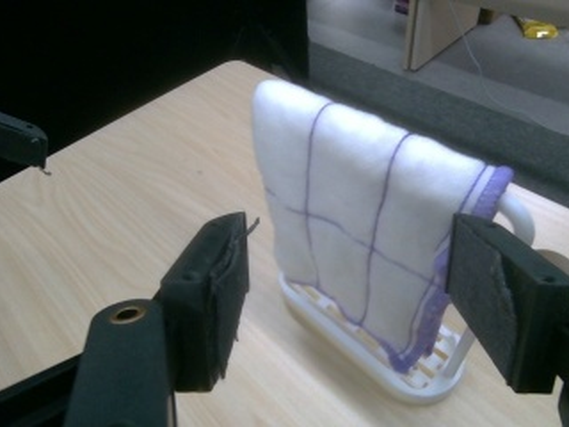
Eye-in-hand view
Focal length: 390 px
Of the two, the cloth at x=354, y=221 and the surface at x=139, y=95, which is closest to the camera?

The cloth at x=354, y=221.

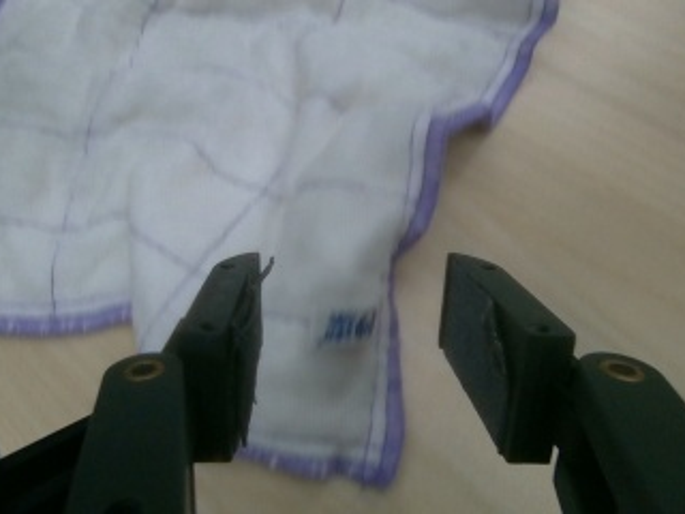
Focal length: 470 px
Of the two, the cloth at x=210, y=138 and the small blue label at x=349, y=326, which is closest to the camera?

The small blue label.

